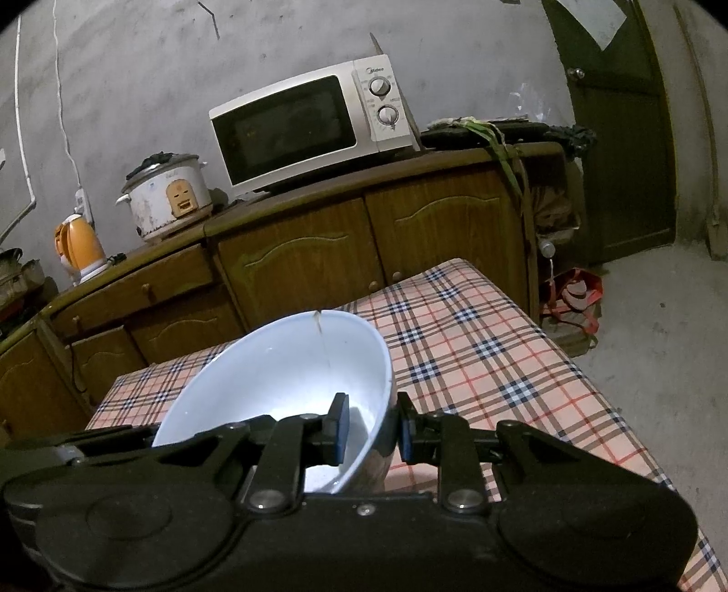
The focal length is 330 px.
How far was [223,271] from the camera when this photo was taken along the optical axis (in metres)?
0.785

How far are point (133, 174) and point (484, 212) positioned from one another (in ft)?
3.317

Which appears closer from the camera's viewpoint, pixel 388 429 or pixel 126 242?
pixel 388 429

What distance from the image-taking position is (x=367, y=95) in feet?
2.206

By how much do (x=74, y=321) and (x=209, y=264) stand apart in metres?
0.576

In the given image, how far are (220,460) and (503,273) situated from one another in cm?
85.7

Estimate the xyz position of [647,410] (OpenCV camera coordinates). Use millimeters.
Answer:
(819, 274, 702)

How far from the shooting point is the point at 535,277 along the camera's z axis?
0.854 meters

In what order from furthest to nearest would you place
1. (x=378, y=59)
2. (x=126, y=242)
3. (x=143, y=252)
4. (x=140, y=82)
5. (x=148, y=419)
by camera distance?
(x=126, y=242) → (x=140, y=82) → (x=143, y=252) → (x=378, y=59) → (x=148, y=419)

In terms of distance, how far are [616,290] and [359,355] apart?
1553mm

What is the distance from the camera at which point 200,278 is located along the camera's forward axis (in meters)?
0.768

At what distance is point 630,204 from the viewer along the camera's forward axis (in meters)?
1.282

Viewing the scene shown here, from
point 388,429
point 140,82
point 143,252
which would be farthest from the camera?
point 140,82

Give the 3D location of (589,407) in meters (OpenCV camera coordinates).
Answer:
(0.253, 0.102, 0.312)

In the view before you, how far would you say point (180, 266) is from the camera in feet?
2.453

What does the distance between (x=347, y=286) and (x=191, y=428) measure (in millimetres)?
681

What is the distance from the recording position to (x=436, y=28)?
89.2 centimetres

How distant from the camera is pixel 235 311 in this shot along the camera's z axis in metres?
0.837

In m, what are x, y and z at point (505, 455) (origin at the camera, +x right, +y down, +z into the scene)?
(0.036, 0.035, 0.076)

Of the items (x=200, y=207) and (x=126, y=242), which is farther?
(x=126, y=242)

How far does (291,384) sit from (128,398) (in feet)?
2.181

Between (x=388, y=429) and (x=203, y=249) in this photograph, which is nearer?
(x=388, y=429)

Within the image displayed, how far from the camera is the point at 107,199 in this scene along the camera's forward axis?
3.540 feet
